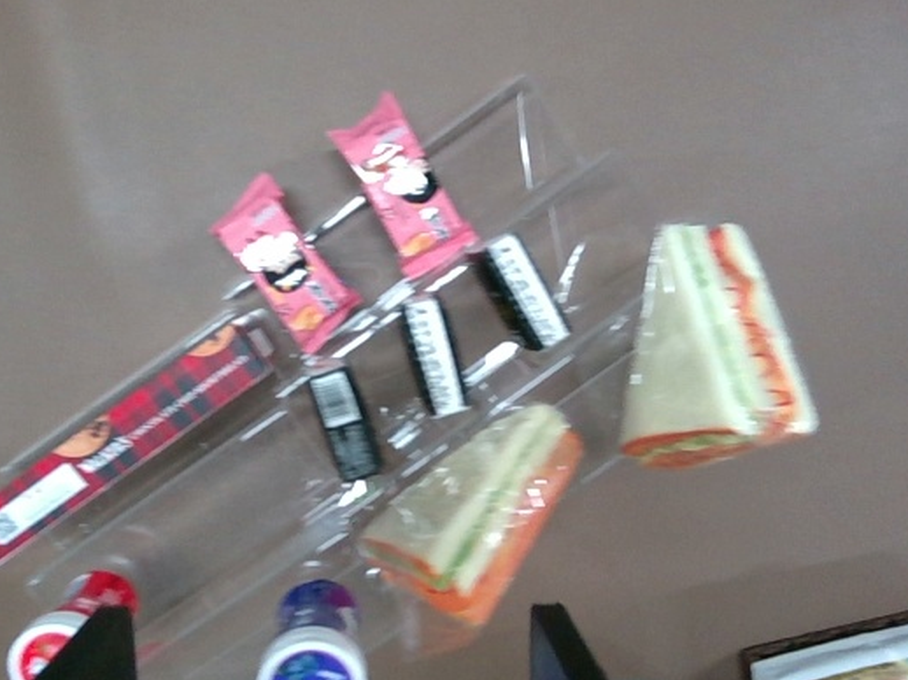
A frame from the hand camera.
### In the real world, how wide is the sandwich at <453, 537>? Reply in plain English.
Probably around 2.9 in.

